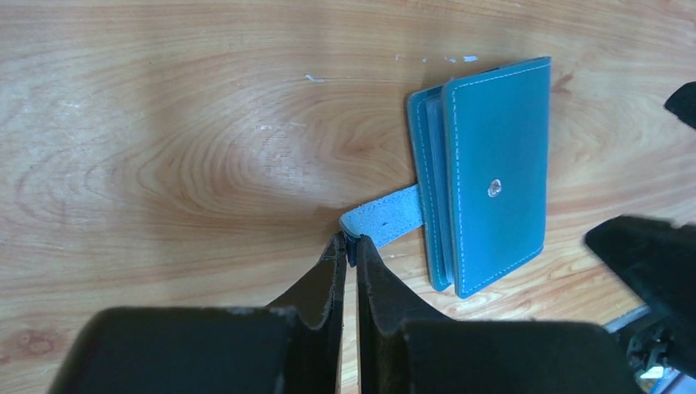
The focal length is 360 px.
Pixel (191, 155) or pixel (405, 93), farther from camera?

Pixel (405, 93) sits farther back.

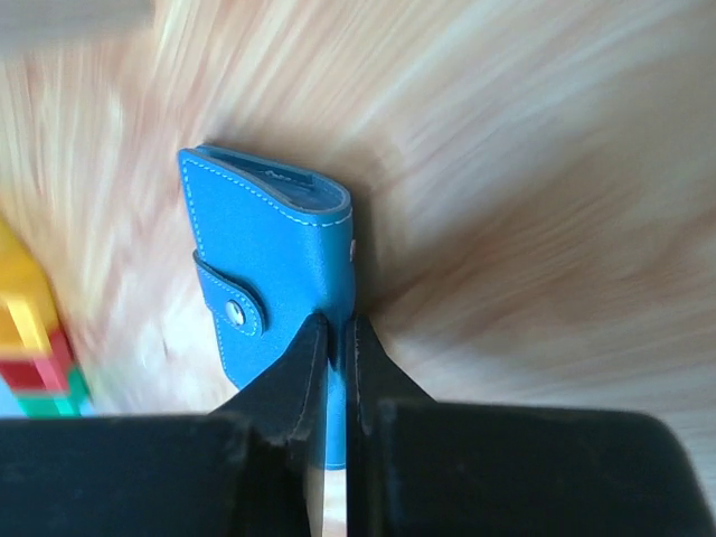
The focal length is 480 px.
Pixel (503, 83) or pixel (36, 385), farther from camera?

Pixel (36, 385) sits farther back.

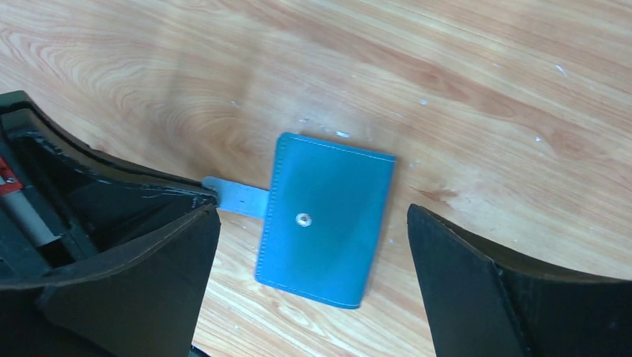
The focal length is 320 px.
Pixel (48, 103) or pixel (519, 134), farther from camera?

Pixel (48, 103) sits farther back.

